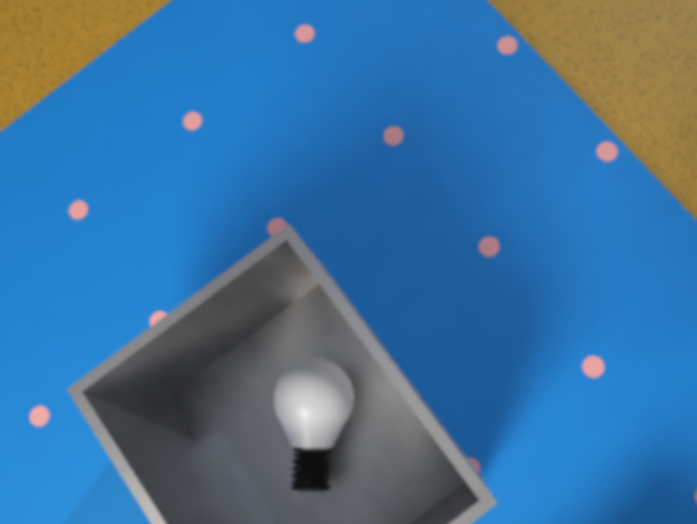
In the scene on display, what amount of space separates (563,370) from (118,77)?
8.42 inches

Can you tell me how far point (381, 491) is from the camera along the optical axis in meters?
0.238

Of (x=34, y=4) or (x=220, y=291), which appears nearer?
(x=220, y=291)

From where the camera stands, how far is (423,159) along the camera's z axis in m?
0.266

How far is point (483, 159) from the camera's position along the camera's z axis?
0.862 ft

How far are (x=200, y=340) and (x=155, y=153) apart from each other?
9.4 centimetres

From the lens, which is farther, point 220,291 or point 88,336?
point 88,336

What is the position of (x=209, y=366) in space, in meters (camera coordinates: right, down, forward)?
(-0.052, 0.039, 0.257)

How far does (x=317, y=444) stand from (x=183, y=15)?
187 millimetres

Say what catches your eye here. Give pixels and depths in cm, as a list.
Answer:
- bin [237, 454]: 24.8 cm
- bulb [314, 416]: 22.2 cm

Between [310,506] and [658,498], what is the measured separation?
0.402 feet

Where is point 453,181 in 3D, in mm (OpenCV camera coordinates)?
(41, -31, 263)

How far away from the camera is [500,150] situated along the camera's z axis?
263mm

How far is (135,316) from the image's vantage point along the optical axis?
0.880ft

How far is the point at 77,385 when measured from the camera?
197 mm

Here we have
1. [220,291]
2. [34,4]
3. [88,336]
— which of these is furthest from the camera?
[34,4]

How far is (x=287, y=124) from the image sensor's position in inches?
10.90

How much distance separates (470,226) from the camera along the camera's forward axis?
0.258 meters
